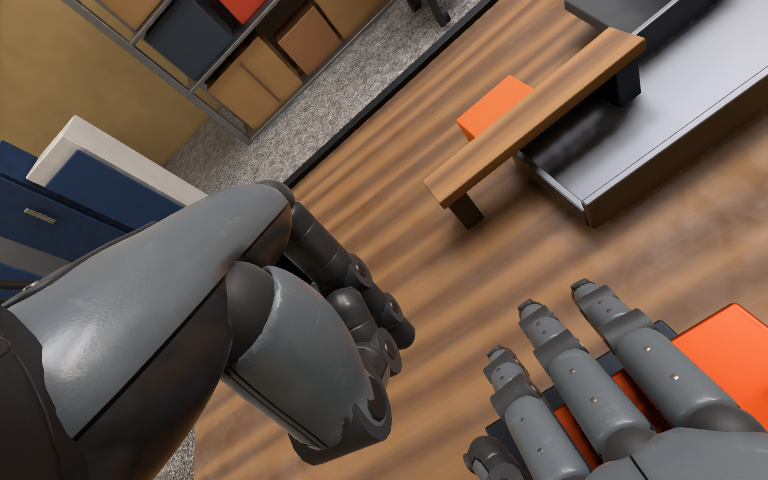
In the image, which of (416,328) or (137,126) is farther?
(137,126)

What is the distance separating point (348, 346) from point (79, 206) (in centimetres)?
334.4

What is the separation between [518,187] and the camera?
0.427m

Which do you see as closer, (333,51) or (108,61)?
(333,51)

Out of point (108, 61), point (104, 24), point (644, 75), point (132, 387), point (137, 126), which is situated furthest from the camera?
point (137, 126)

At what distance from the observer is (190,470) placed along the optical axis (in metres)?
1.764

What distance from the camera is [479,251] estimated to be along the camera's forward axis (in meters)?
0.417

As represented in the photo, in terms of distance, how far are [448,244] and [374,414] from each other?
0.358m

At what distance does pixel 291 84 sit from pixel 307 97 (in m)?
0.225

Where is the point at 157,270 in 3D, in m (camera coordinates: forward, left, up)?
(0.068, 0.042, -0.006)

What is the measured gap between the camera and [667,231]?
1.046ft

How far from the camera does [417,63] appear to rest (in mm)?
658

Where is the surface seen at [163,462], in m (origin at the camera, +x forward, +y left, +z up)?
(0.062, 0.038, -0.038)

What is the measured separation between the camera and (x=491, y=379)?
0.173m

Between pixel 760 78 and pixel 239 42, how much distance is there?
3120 mm

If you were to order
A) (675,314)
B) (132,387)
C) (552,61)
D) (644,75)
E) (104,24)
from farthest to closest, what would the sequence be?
(104,24) → (552,61) → (644,75) → (675,314) → (132,387)

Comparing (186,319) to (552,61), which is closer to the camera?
(186,319)

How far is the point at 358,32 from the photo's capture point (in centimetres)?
297.7

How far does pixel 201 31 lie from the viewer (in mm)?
2661

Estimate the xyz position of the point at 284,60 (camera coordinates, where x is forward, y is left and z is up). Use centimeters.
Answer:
(315.3, 85.7, 154.6)

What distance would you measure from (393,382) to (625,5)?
1.634ft

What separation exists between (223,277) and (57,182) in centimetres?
320.3

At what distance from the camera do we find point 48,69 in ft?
11.985
